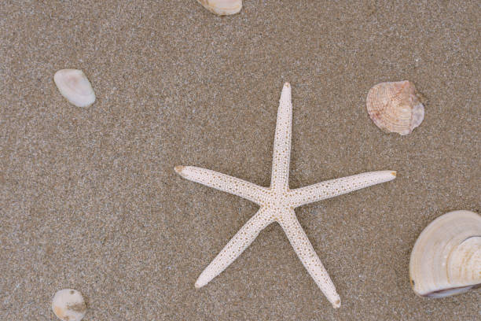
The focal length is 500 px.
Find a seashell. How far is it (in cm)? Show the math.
Pixel: (395, 107)
Edges: (369, 91), (421, 121)
Size in pixels = sqrt((421 - 369)**2 + (121 - 91)**2) = 60 px
Actual size ~ 3.3 cm
Depth = focal length * actual size / size in pixels = 500 * 3.3 / 60 = 27.5 cm
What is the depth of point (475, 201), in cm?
27.5
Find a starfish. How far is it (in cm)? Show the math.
Pixel: (280, 204)
Edges: (195, 285), (393, 171)
Size in pixels = sqrt((393 - 195)**2 + (285 - 171)**2) = 228 px
Actual size ~ 11.8 cm
Depth = focal length * actual size / size in pixels = 500 * 11.8 / 228 = 25.9 cm
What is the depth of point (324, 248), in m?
0.275
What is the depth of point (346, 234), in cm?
27.6
